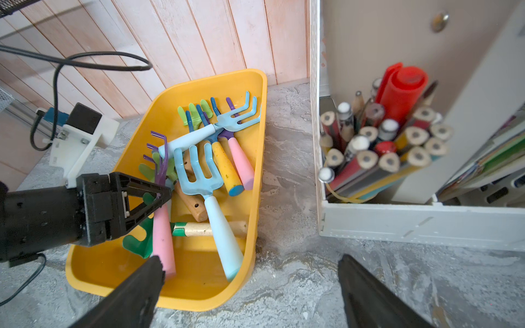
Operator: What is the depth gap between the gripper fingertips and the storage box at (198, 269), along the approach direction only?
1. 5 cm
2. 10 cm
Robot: 2.
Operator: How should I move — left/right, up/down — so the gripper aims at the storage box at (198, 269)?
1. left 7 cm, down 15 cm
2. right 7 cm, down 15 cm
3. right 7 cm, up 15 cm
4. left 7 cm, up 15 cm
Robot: 1.
